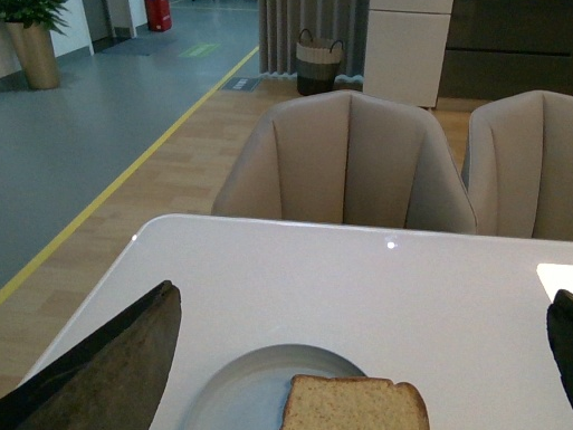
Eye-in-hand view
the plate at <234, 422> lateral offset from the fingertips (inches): left 4
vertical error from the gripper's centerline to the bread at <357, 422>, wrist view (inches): down 12
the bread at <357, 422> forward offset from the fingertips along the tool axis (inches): 7
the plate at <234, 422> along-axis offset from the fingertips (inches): 8
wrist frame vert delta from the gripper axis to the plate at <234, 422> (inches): down 13
